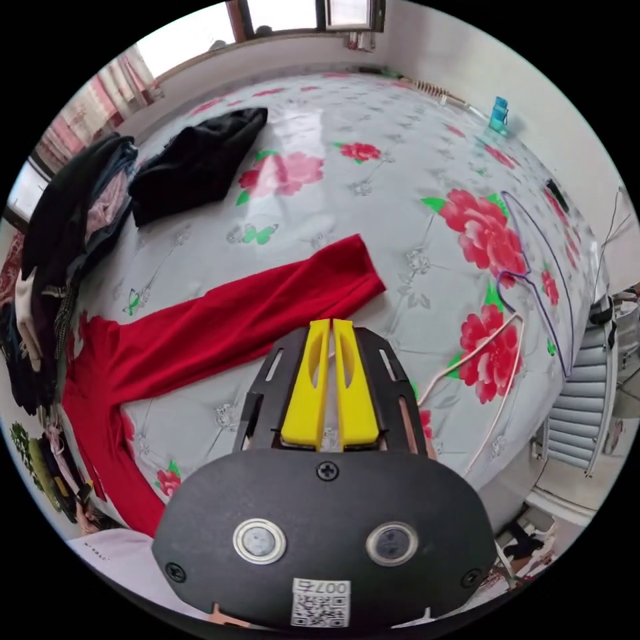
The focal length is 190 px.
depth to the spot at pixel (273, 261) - 21.1 centimeters
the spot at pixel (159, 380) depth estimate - 18.4 centimeters
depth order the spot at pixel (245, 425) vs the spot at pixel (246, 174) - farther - the spot at pixel (246, 174)
